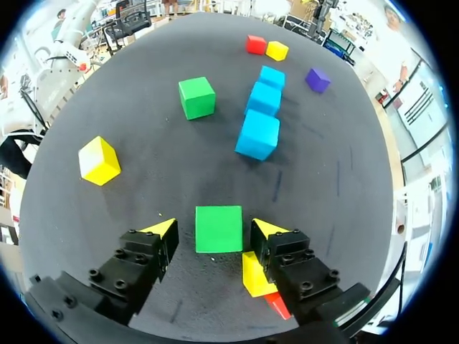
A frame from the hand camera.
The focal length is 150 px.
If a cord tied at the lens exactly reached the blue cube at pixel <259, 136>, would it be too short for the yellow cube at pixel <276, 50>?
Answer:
yes
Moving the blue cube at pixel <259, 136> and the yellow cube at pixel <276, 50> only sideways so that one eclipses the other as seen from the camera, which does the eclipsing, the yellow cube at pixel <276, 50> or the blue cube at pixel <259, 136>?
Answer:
the blue cube
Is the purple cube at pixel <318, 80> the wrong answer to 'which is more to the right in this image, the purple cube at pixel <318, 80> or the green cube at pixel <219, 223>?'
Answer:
no
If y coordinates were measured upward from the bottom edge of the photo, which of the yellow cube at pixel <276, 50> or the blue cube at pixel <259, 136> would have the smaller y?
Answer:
the blue cube
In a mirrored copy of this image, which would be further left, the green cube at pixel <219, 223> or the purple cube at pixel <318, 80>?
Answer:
the purple cube
